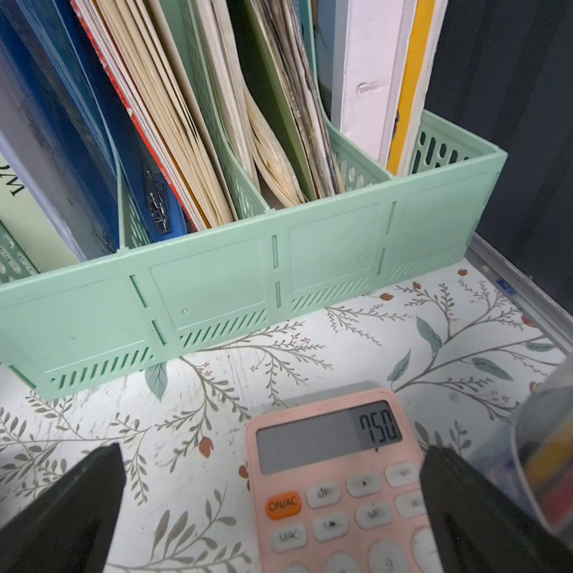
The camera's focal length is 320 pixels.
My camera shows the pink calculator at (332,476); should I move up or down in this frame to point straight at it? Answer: That's a move down.
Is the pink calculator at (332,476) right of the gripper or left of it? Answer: Looks like right.
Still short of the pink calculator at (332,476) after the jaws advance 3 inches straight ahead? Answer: no
